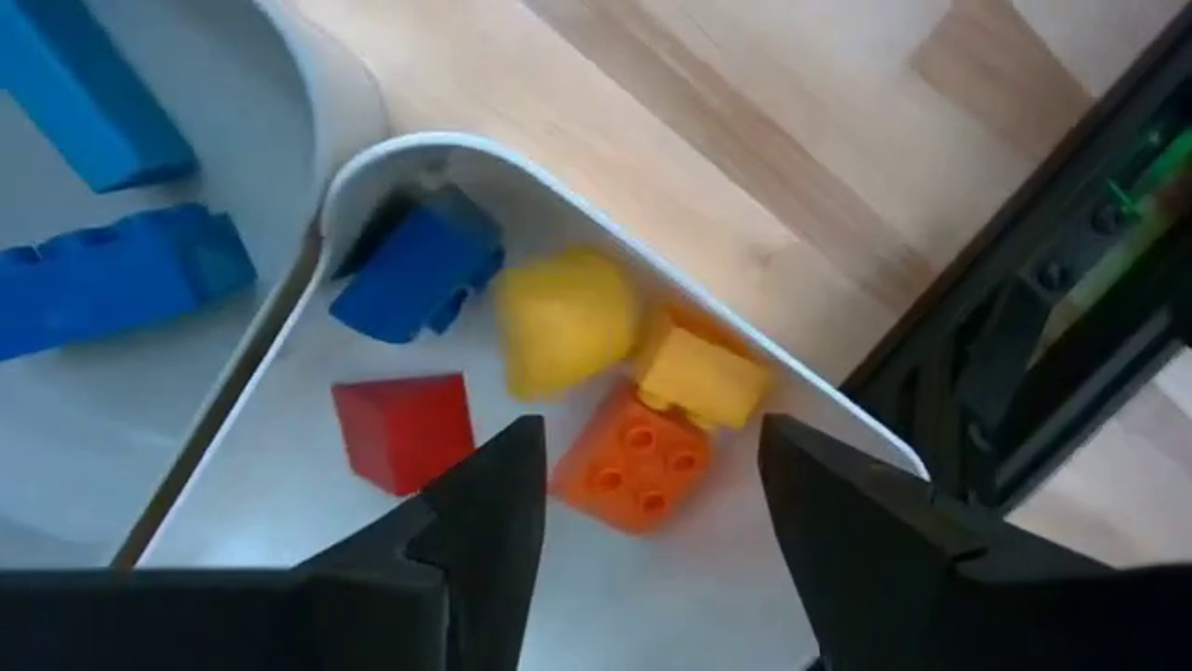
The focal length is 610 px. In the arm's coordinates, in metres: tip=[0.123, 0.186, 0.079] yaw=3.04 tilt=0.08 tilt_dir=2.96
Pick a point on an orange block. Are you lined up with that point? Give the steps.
Orange block: at (630, 468)
Going straight down, the gripper lands at: (632, 330)
Error right in the picture ~ 0.000 m
Error up in the picture ~ -0.047 m
Picture right, in the arm's axes = (cos(yaw), sin(yaw)) = (cos(3.04), sin(3.04)) = (-0.995, 0.101)
Picture up, in the arm's axes = (-sin(yaw), cos(yaw)) = (-0.101, -0.995)
Move = error right * picture right + error up * picture up = 0.000 * (-0.995, 0.101) + (-0.047) * (-0.101, -0.995) = (0.005, 0.047) m
New position = tip + move = (0.123, 0.186) + (0.005, 0.047) = (0.128, 0.233) m
Distance to move = sqrt(0.005**2 + 0.047**2) = 0.047 m
Lined up (within 0.02 m)? 0.047 >= 0.02, so no
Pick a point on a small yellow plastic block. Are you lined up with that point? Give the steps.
Small yellow plastic block: at (568, 308)
Going straight down, the gripper lands at: (632, 330)
Error right in the picture ~ -0.017 m
Error up in the picture ~ 0.009 m
Picture right, in the arm's axes = (cos(yaw), sin(yaw)) = (cos(3.04), sin(3.04)) = (-0.995, 0.101)
Picture up, in the arm's axes = (-sin(yaw), cos(yaw)) = (-0.101, -0.995)
Move = error right * picture right + error up * picture up = -0.017 * (-0.995, 0.101) + 0.009 * (-0.101, -0.995) = (0.016, -0.011) m
New position = tip + move = (0.123, 0.186) + (0.016, -0.011) = (0.139, 0.175) m
Distance to move = sqrt(0.016**2 + (-0.011)**2) = 0.019 m
Lined up (within 0.02 m)? 0.019 < 0.02, so yes
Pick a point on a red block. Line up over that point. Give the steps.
Red block: at (403, 416)
Going straight down, the gripper lands at: (632, 330)
Error right in the picture ~ -0.067 m
Error up in the picture ~ -0.030 m
Picture right, in the arm's axes = (cos(yaw), sin(yaw)) = (cos(3.04), sin(3.04)) = (-0.995, 0.101)
Picture up, in the arm's axes = (-sin(yaw), cos(yaw)) = (-0.101, -0.995)
Move = error right * picture right + error up * picture up = -0.067 * (-0.995, 0.101) + (-0.030) * (-0.101, -0.995) = (0.070, 0.023) m
New position = tip + move = (0.123, 0.186) + (0.070, 0.023) = (0.193, 0.209) m
Distance to move = sqrt(0.070**2 + 0.023**2) = 0.074 m
Already lined up (within 0.02 m)? 0.074 >= 0.02, so no
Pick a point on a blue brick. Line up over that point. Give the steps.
Blue brick: at (77, 86)
Going straight down, the gripper lands at: (632, 330)
Error right in the picture ~ -0.123 m
Error up in the picture ~ 0.061 m
Picture right, in the arm's axes = (cos(yaw), sin(yaw)) = (cos(3.04), sin(3.04)) = (-0.995, 0.101)
Picture up, in the arm's axes = (-sin(yaw), cos(yaw)) = (-0.101, -0.995)
Move = error right * picture right + error up * picture up = -0.123 * (-0.995, 0.101) + 0.061 * (-0.101, -0.995) = (0.116, -0.073) m
New position = tip + move = (0.123, 0.186) + (0.116, -0.073) = (0.239, 0.113) m
Distance to move = sqrt(0.116**2 + (-0.073)**2) = 0.137 m
Already lined up (within 0.02 m)? 0.137 >= 0.02, so no
